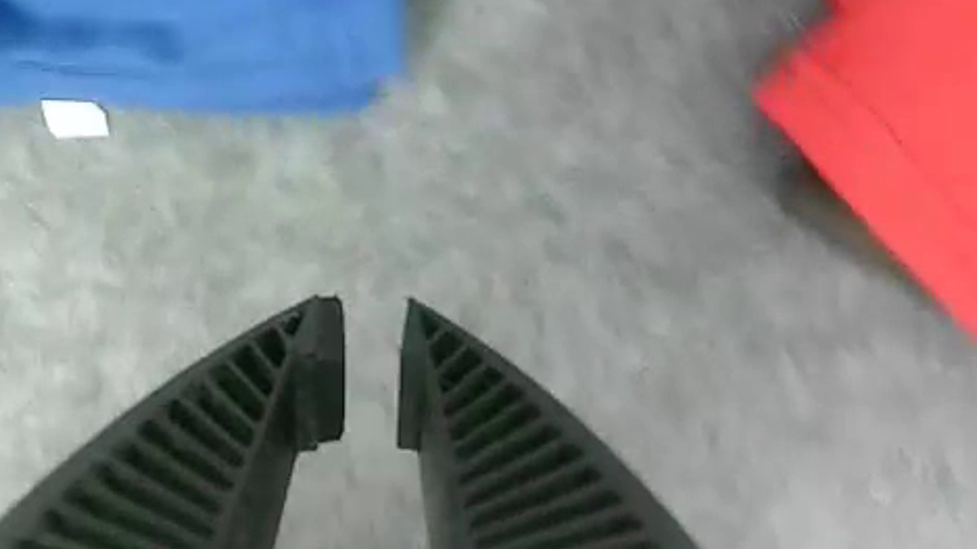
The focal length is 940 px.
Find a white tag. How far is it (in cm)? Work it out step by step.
Position in the image: (78, 117)
Edges: (44, 120), (107, 120)
Apparent span = 107 - 44 = 63 px
True span ≈ 1.6 cm
Depth = focal length × true span / apparent span = 940 × 1.6 / 63 = 23.9 cm
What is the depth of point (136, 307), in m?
0.251
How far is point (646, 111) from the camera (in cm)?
25.4
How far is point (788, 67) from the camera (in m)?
0.238
